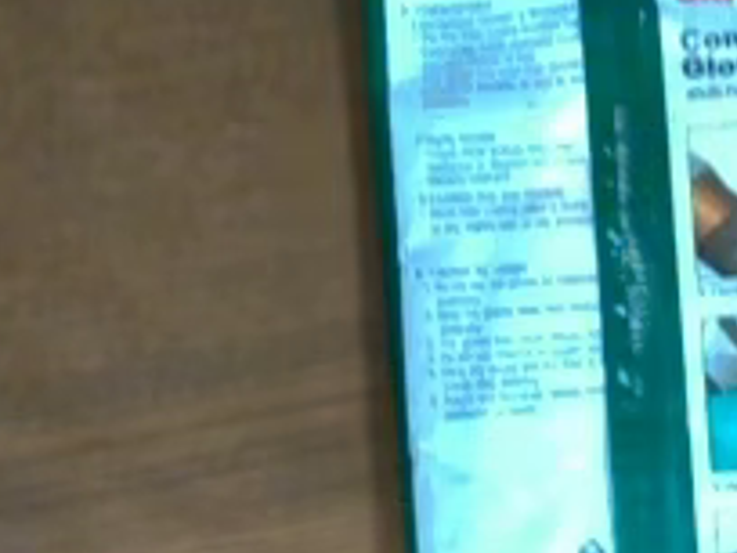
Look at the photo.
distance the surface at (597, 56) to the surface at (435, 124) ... 5 cm.
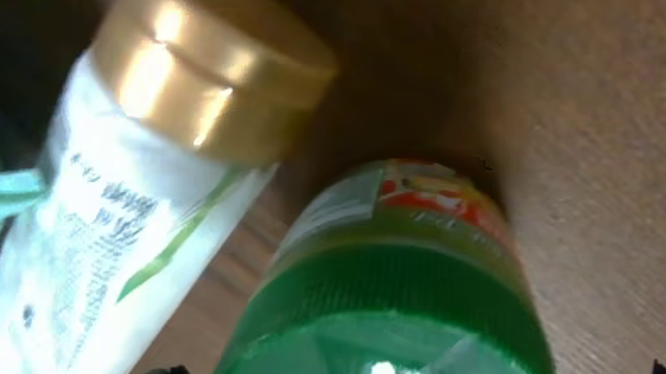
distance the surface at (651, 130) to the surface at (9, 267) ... 18 cm.
